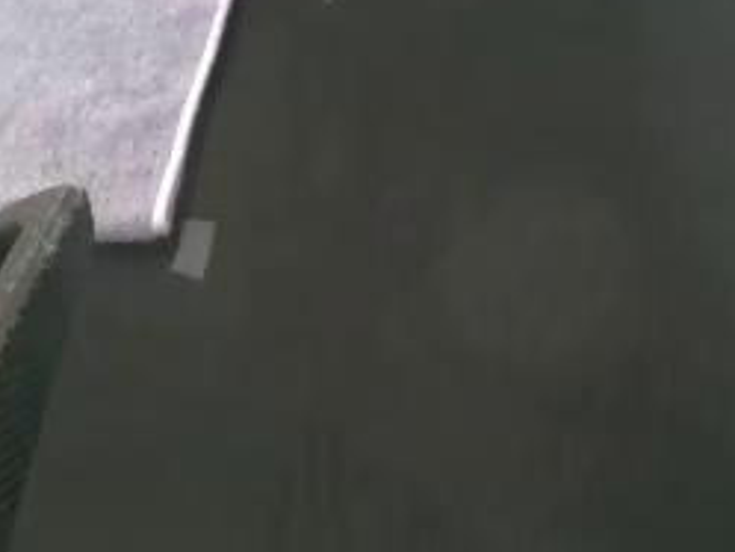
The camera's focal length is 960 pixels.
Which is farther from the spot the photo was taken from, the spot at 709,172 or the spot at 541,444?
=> The spot at 709,172
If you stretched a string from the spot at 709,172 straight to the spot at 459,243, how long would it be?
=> 12.4 cm
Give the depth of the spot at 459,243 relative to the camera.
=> 40.1 cm
